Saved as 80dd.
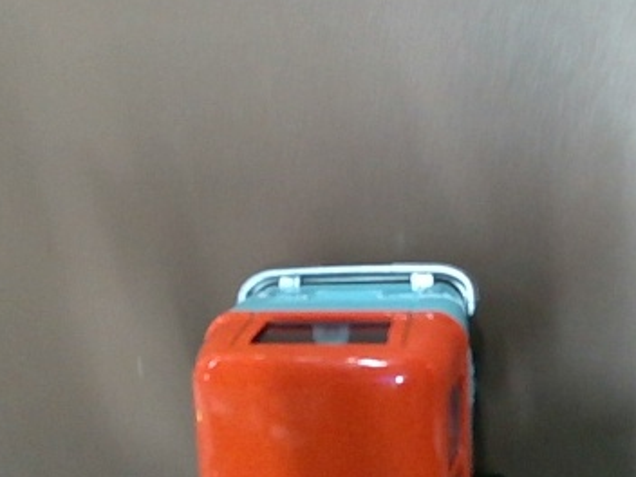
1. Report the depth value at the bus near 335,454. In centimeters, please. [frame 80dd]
10.6
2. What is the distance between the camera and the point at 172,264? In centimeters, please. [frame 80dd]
17.3
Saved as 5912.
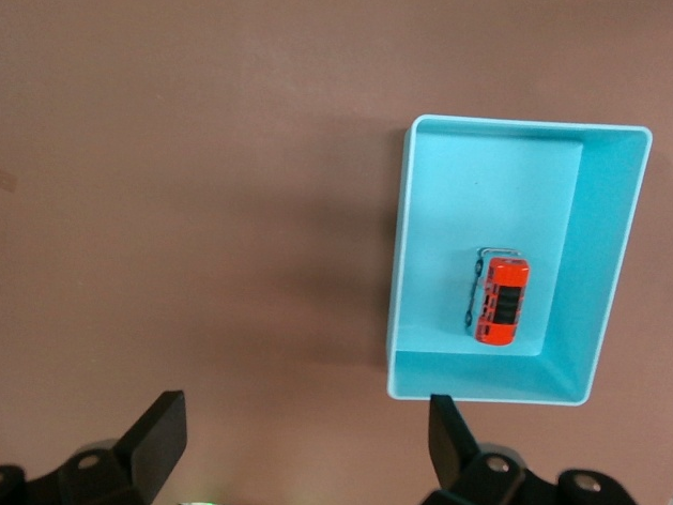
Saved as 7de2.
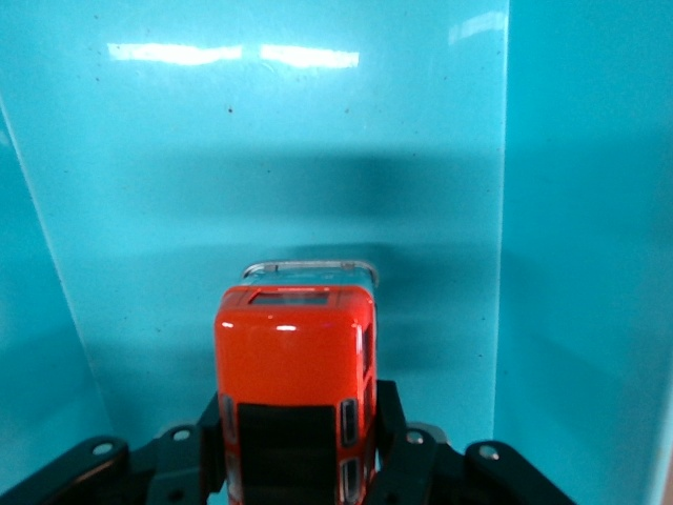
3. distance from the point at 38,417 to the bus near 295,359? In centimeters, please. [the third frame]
14.6
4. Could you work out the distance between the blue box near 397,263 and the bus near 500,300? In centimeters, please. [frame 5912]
14.3
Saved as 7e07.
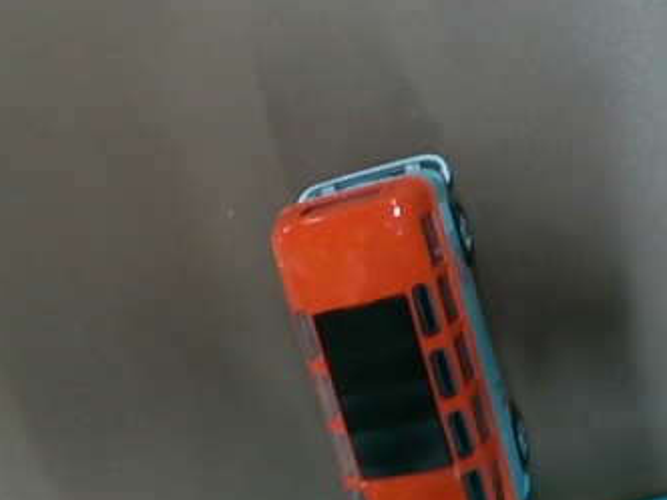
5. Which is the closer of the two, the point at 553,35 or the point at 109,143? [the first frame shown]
point at 553,35
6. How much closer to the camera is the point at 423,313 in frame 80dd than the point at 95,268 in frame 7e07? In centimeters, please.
17.8
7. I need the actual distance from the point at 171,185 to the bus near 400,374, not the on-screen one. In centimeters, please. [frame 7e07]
11.7
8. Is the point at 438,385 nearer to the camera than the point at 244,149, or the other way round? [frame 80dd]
point at 438,385
